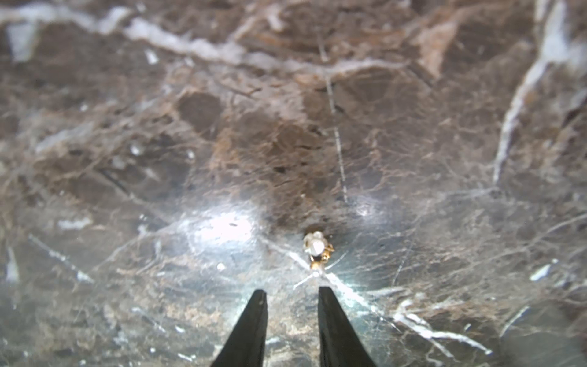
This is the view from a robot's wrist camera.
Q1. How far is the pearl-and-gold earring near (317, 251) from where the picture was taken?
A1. 0.098 meters

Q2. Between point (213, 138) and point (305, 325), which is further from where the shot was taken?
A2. point (305, 325)

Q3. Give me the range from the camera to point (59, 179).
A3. 0.087 meters

